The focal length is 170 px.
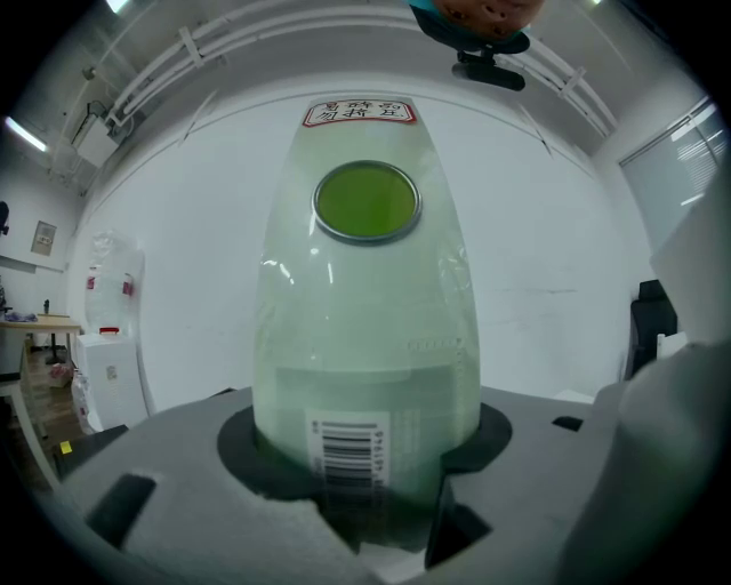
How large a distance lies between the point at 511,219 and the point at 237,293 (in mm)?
1038

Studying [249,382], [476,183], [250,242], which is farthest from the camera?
[476,183]

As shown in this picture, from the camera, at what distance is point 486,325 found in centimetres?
48.6

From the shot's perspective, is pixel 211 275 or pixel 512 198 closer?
pixel 211 275

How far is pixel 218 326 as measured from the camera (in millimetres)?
460

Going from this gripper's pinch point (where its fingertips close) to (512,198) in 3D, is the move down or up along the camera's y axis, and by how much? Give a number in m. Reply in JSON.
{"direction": "up", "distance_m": 0.456}

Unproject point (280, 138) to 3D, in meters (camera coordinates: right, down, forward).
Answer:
(-0.370, -0.662, 0.556)

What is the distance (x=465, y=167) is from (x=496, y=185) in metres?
0.16

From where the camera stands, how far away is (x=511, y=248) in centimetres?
52.4

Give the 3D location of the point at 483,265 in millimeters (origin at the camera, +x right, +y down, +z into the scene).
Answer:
(397, -85, 510)

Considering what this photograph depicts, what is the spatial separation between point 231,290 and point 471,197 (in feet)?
2.97

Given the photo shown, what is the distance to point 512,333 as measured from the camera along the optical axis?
1.595 ft

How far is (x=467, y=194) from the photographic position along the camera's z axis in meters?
0.54

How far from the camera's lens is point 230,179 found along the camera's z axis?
1.722 feet

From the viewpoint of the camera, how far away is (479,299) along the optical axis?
1.624ft

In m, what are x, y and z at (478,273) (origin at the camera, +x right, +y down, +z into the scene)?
(0.369, -0.057, 0.505)

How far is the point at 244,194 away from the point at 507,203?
1041 millimetres

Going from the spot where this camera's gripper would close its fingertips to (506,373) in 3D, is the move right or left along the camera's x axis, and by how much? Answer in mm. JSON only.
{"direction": "right", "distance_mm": 485}

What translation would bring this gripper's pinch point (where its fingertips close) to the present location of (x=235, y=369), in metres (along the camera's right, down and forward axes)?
(-0.423, 0.199, 0.336)

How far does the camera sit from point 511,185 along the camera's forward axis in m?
0.57

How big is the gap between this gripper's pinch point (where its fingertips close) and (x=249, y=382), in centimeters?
55.0

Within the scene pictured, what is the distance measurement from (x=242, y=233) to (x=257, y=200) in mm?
133

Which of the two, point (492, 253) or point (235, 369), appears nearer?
point (235, 369)

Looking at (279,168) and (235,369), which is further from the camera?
(279,168)

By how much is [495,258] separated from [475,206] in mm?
209

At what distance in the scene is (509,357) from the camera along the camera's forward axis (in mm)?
476

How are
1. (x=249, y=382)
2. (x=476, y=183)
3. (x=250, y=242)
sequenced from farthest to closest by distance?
(x=476, y=183) > (x=250, y=242) > (x=249, y=382)
